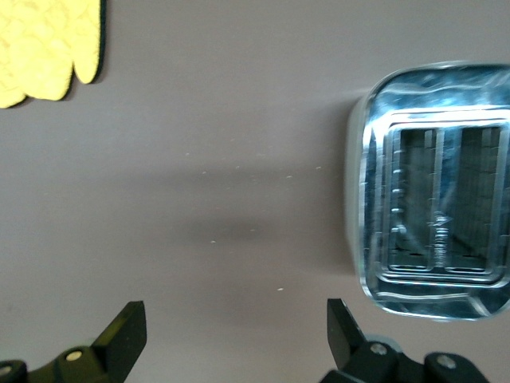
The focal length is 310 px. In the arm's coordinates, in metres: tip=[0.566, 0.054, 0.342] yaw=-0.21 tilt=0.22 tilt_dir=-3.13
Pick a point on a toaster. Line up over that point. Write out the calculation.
Toaster: pixel (434, 191)
Going straight down, the gripper lands at: (294, 194)
Offset right in the picture ≈ 0.149 m
Offset up in the picture ≈ 0.036 m
Picture right, in the arm's axes = (cos(yaw), sin(yaw)) = (cos(-0.21), sin(-0.21)) = (0.978, -0.208)
Picture up, in the arm's axes = (-sin(yaw), cos(yaw)) = (0.208, 0.978)
Move = offset right × picture right + offset up × picture up = 0.149 × (0.978, -0.208) + 0.036 × (0.208, 0.978) = (0.153, 0.004) m
Goal = tip + move = (0.566, 0.054) + (0.153, 0.004) = (0.719, 0.058) m
Distance to move = √(0.153² + 0.004²) = 0.153 m
Lined up before moving (within 0.02 m)? 0.153 ≥ 0.02, so no
